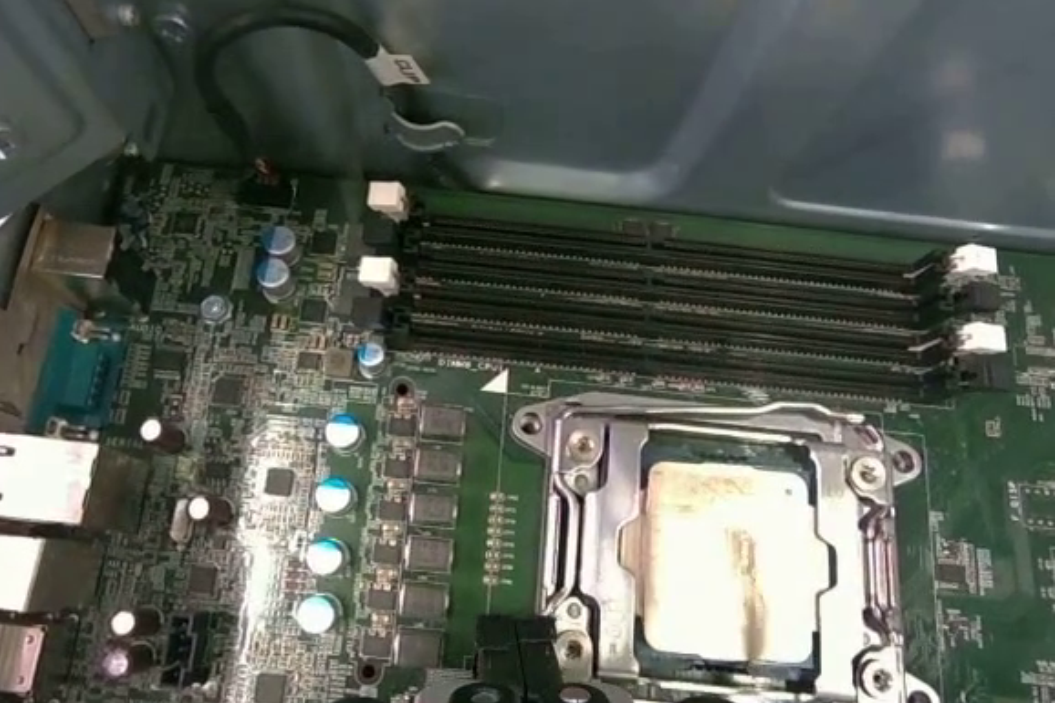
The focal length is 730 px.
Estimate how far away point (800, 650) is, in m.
0.16
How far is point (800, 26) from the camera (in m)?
0.13
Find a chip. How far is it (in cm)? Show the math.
Location: (417, 645)
Opposite edges: (393, 648), (440, 648)
Span in pixels = 440 - 393 = 47 px
Real span ≈ 1.1 cm
Distance from the camera = focal length * real span / span in pixels = 730 * 1.1 / 47 = 17.1 cm
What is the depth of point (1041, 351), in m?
0.19
